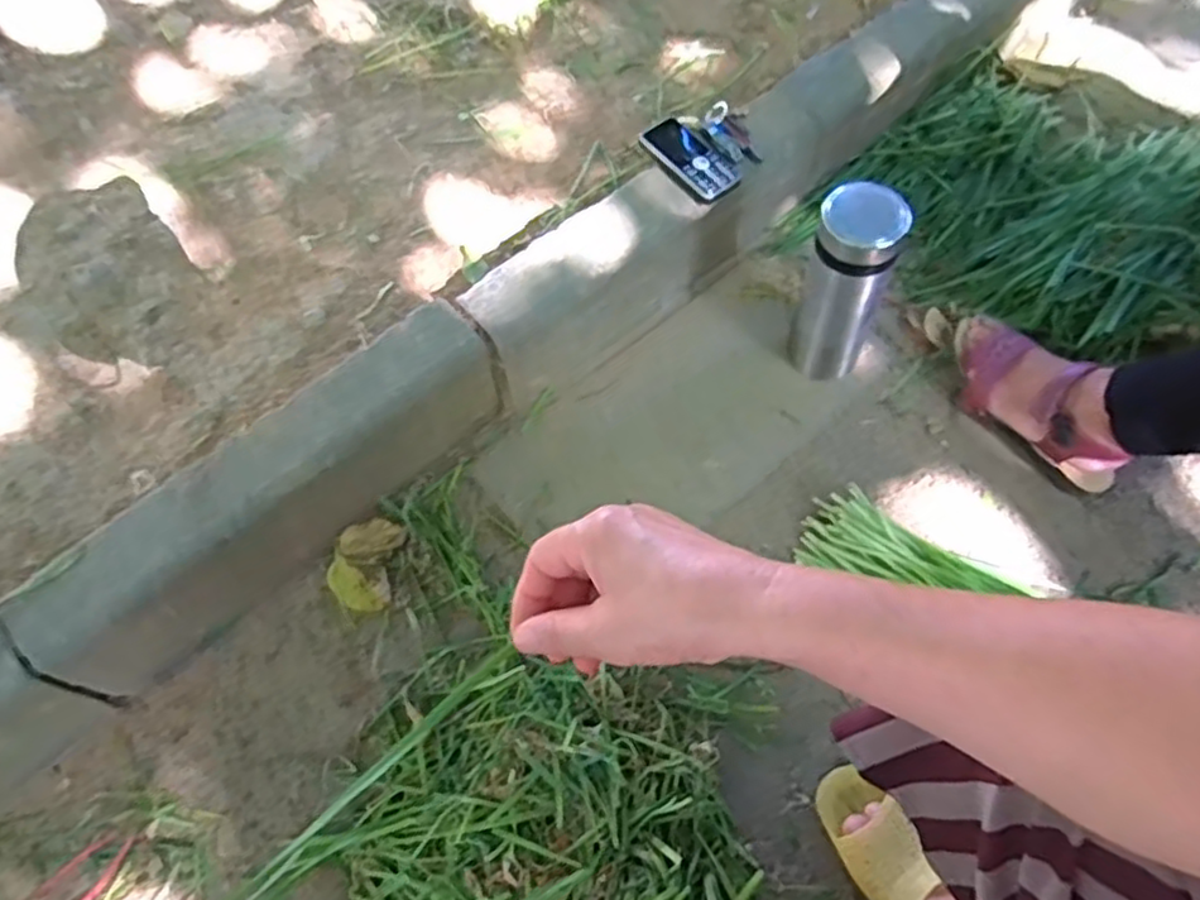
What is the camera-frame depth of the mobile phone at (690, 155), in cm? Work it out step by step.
Opposite edges: (655, 125), (727, 193)
Real size parallel to the image plane ≈ 11.6 cm
Size in pixels = √((727 - 655)² + (193 - 125)²) = 99 px
Focal length ≈ 790 px
Distance = focal length · real size / size in pixels = 790 · 11.6 / 99 = 92.6 cm
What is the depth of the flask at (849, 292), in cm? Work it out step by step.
Opposite edges: (880, 183), (802, 373)
Real size parallel to the image plane ≈ 22.4 cm
Size in pixels = √((880 - 802)² + (373 - 183)²) = 205 px
Distance = focal length · real size / size in pixels = 790 · 22.4 / 205 = 86.3 cm
